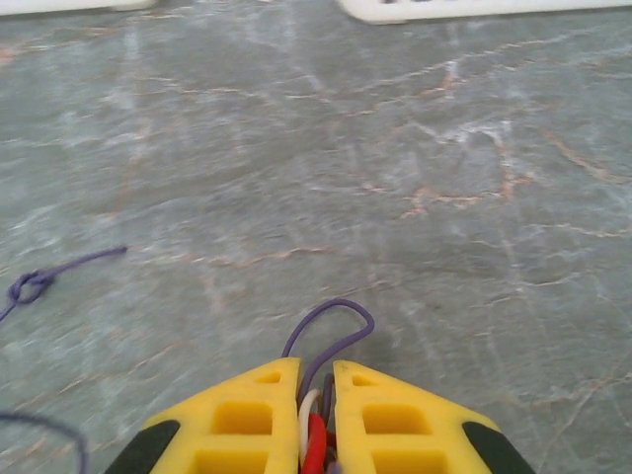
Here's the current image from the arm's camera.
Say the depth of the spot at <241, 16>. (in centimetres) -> 16.7 centimetres.
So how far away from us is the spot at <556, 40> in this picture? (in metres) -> 0.150 metres.
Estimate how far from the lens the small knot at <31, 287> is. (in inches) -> 5.2 inches.
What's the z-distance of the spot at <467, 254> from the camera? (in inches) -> 4.9 inches.
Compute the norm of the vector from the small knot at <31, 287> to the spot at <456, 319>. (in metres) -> 0.144 metres.
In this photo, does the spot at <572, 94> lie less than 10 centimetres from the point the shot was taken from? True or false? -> False.
